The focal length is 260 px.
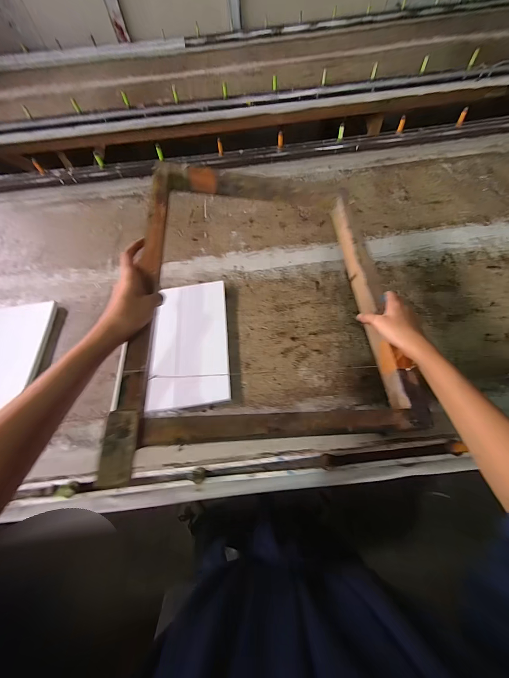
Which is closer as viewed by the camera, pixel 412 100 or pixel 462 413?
pixel 462 413

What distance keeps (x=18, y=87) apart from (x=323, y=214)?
1.697 m

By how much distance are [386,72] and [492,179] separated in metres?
0.849

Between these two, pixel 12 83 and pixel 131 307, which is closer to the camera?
pixel 131 307

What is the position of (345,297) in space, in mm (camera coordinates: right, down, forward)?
(201, -92, 565)

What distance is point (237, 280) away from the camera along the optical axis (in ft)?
1.965

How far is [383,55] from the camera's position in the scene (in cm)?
111.4

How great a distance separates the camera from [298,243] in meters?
0.651

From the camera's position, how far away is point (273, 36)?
134.7 centimetres

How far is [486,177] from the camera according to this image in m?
0.720

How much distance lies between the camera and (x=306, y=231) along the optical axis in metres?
0.669

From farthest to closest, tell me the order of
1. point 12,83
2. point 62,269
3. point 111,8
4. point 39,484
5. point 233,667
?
point 111,8, point 12,83, point 62,269, point 39,484, point 233,667

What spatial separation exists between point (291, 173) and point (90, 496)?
0.914 metres

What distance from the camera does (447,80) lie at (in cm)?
95.6

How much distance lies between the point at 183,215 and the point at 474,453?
78.2cm

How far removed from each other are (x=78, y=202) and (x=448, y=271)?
1.034 metres

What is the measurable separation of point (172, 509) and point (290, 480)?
2.906 feet

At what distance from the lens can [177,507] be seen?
41.51 inches

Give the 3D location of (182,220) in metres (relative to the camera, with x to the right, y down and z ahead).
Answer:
(-0.200, -0.332, 0.707)

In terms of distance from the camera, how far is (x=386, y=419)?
337 millimetres

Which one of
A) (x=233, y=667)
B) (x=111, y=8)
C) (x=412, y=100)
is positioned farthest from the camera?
(x=111, y=8)

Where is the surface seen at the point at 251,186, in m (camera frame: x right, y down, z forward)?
(-0.007, -0.311, 0.515)

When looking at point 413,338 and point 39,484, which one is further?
point 39,484
